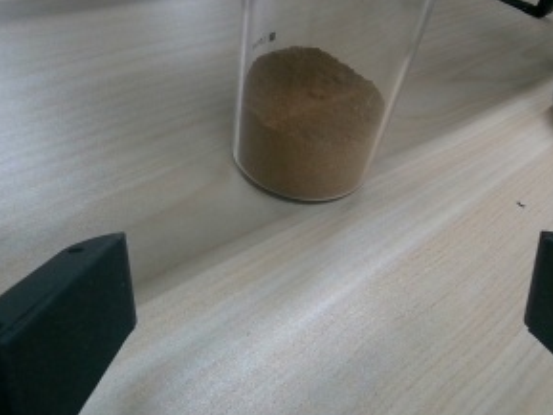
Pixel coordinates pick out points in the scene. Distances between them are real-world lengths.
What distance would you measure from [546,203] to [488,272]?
6.7 cm

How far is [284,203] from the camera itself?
0.176m

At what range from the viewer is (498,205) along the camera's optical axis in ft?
0.640

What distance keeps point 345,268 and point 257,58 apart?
82 millimetres

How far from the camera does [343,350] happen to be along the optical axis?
133mm

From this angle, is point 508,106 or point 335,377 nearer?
point 335,377

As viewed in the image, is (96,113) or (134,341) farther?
(96,113)

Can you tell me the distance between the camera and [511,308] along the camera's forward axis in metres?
0.153

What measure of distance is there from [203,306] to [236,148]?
73 millimetres

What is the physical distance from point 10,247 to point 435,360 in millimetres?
149

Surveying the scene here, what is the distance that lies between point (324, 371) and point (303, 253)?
0.046m

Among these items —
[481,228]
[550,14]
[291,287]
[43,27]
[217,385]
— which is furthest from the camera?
[550,14]

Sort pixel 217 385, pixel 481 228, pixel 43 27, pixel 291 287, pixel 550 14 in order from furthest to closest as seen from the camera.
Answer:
pixel 550 14 > pixel 43 27 > pixel 481 228 > pixel 291 287 > pixel 217 385

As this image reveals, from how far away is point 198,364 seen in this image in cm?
12.5

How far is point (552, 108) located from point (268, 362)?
26.3cm

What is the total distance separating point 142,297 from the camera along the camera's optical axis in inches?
5.41

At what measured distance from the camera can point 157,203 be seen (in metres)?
0.168

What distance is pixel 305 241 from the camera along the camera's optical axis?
0.163m

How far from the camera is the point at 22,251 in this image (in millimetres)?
145

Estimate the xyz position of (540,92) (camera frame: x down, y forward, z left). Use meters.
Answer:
(-0.081, 0.286, -0.187)

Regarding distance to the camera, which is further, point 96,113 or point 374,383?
point 96,113

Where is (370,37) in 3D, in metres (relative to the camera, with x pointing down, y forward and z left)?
(-0.053, 0.129, -0.029)

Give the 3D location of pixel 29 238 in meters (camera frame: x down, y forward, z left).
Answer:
(0.011, 0.149, 0.086)
